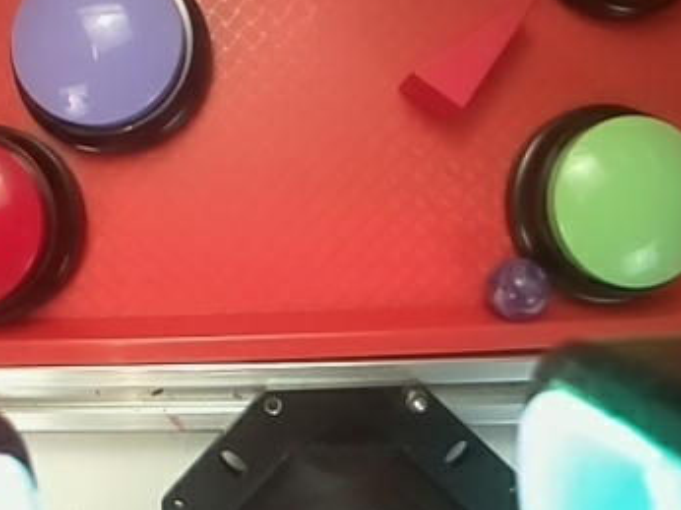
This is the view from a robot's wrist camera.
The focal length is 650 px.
the small purple ball near (518, 286) camera depth = 0.277 m
the lavender-blue button near (105, 44) range from camera = 0.251 m
depth to the small matte red wedge block near (465, 62) = 0.265 m
the red tray near (282, 266) observed depth = 0.288 m
the lavender-blue button near (105, 44)–the small purple ball near (518, 286) distance = 0.197 m
point-to-point distance the red tray near (282, 266)–the spot at (176, 158) = 0.068 m
spatial distance the green button near (628, 199) to the spot at (229, 449) = 0.190 m
depth of the green button near (628, 199) = 0.264 m
